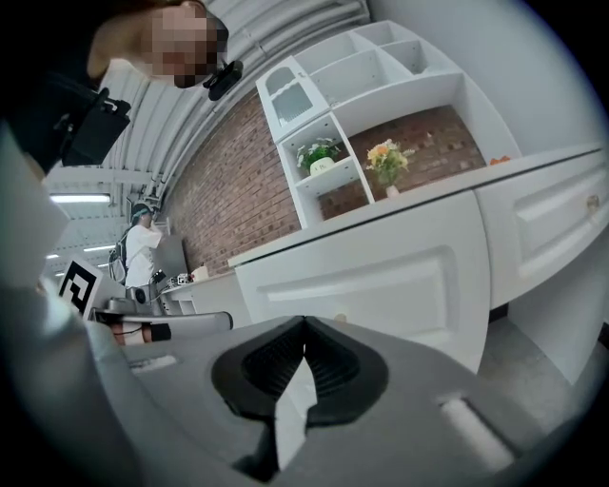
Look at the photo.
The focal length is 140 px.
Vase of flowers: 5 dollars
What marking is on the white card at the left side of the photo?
It has a black square marker pattern printed on it.
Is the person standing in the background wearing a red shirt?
No, it's white.
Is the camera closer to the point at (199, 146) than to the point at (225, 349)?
No
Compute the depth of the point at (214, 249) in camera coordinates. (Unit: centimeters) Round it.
143
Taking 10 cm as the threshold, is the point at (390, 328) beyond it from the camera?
Yes
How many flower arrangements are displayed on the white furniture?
There are two flower arrangements on it.
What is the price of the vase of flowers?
The vase of flowers costs 5 dollars.
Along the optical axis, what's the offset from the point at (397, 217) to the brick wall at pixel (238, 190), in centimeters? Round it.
104
